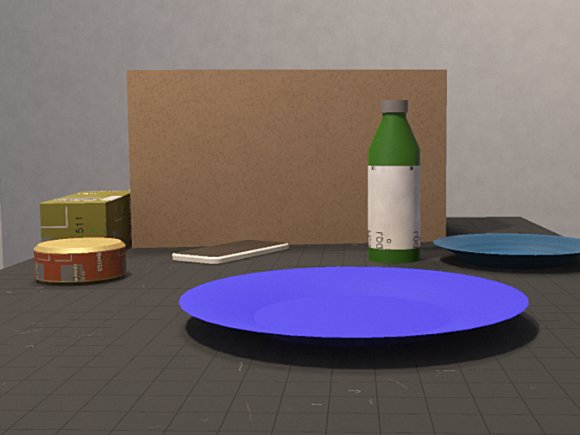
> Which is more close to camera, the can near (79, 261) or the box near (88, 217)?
can
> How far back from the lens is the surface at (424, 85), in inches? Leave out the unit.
38.3
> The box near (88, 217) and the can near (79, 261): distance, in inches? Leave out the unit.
5.6
